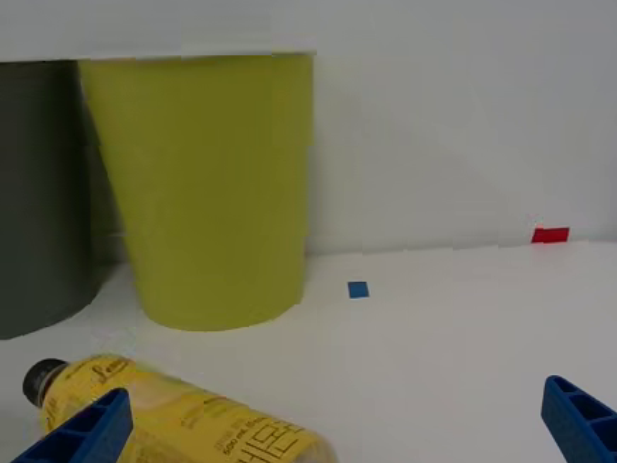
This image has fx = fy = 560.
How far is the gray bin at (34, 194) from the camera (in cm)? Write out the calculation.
Actual span ≈ 22.5 cm
Opposite edges: (48, 63), (48, 324)
Span in the image = 324 - 63 = 261 px
Distance from the camera = focal length × actual span / span in the image = 560 × 22.5 / 261 = 48.3 cm
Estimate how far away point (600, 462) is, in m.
0.110
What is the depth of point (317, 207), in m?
0.634
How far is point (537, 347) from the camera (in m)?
0.443
